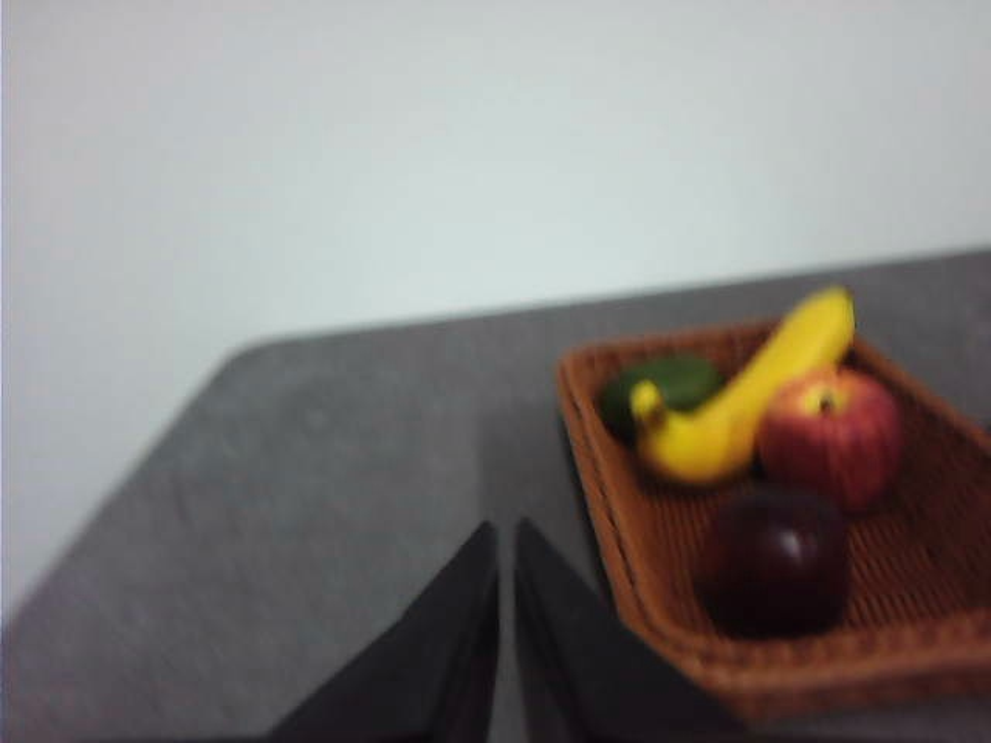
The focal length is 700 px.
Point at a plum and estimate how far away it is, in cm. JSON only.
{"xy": [773, 559], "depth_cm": 28.3}
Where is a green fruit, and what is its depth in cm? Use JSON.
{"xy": [685, 376], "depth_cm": 44.1}
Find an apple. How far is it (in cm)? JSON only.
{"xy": [830, 435], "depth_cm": 34.2}
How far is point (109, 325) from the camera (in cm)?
73.7
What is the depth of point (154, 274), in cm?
71.8
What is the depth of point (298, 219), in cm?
70.4
